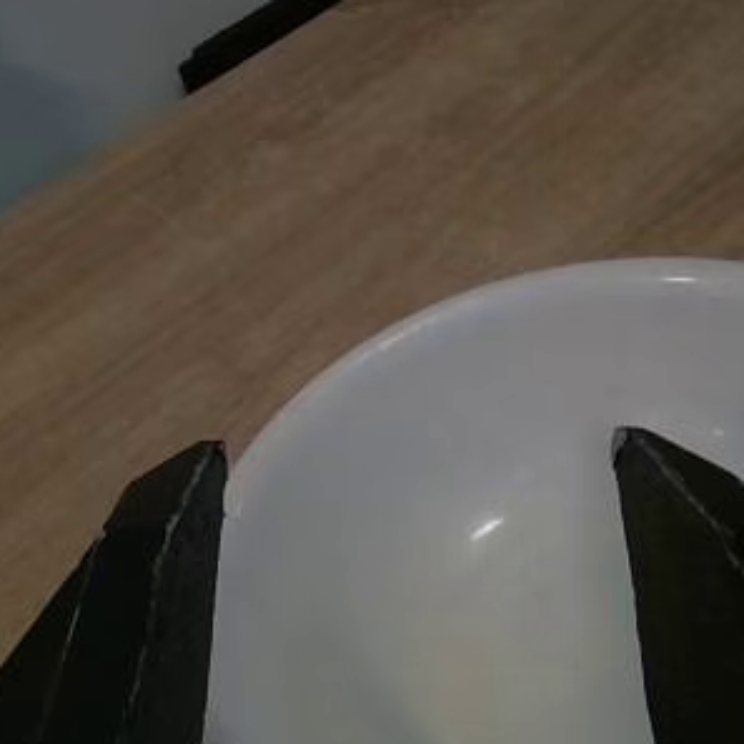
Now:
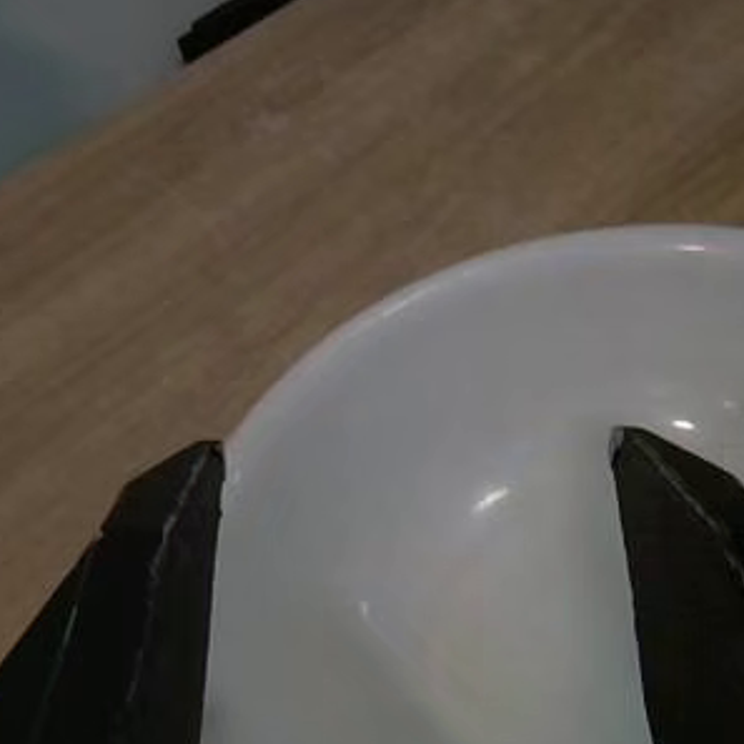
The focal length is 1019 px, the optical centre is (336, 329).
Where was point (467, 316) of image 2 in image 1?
[463, 347]
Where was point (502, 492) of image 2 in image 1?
[501, 519]
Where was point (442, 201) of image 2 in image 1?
[439, 231]
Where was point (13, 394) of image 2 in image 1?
[17, 424]
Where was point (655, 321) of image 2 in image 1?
[648, 351]
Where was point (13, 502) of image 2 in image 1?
[18, 531]
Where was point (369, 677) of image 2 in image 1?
[369, 705]
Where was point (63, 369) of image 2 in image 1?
[67, 399]
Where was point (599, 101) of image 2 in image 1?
[594, 131]
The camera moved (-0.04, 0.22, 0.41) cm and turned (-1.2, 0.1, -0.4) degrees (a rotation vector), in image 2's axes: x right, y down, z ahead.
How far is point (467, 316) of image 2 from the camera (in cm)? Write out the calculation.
In image 1: (463, 347)
Lens distortion: small
Corrected for the turn = (463, 347) rotated by (1.2, -0.1, 0.4) degrees = (461, 327)
Parallax in y = 327 - 316 = 11 px
Pixels from centre = 327 - 329 = -2 px
Depth = (focal length * move down - pixels from centre * move ahead) / parallax = (1019 * 0.22 - (-2) * 0.41) / 11 = (224.18 - (-0.82)) / 11 = 225 / 11 = 20.5 cm
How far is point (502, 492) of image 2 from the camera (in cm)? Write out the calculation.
In image 1: (501, 519)
Lens distortion: small
Corrected for the turn = (501, 519) rotated by (1.2, -0.1, 0.4) degrees = (497, 498)
Parallax in y = 498 - 492 = 6 px, too small to triangulate
Depth by eye: about 21.0 cm
